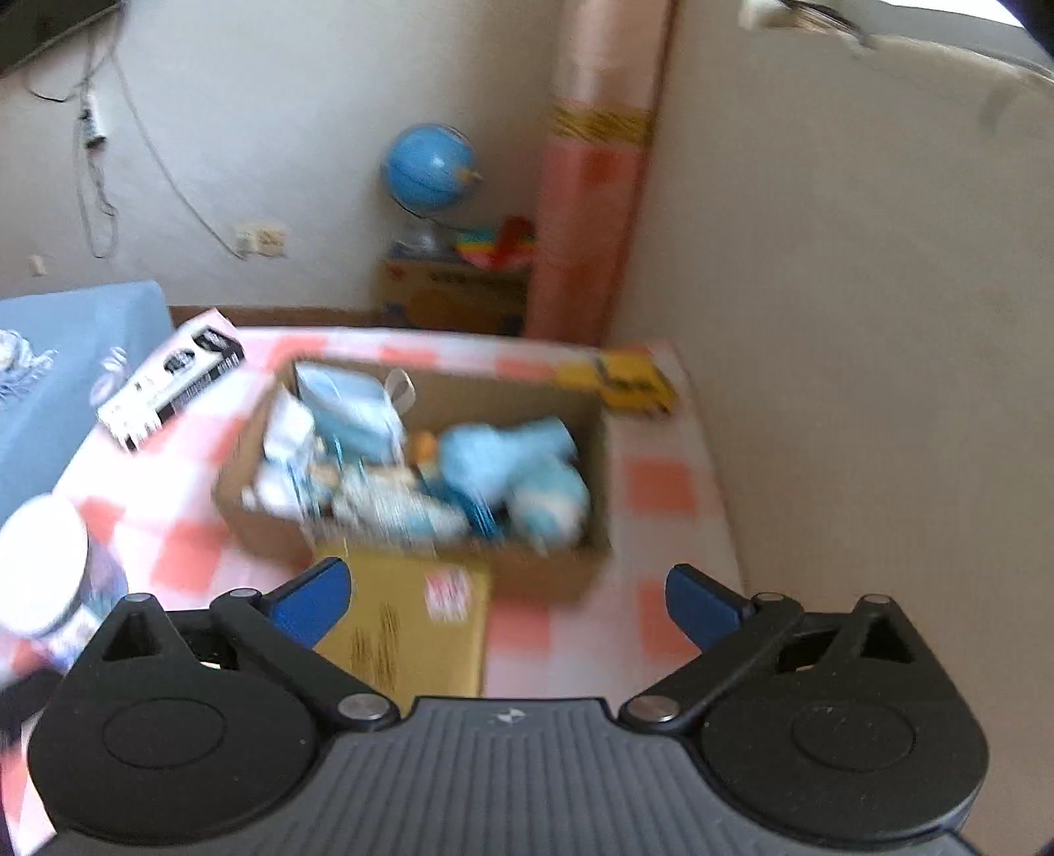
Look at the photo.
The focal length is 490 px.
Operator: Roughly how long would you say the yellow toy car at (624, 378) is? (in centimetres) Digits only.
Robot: 10.1
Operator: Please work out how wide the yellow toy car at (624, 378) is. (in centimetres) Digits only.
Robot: 5.0
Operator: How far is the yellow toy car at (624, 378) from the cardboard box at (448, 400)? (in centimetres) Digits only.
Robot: 15.0
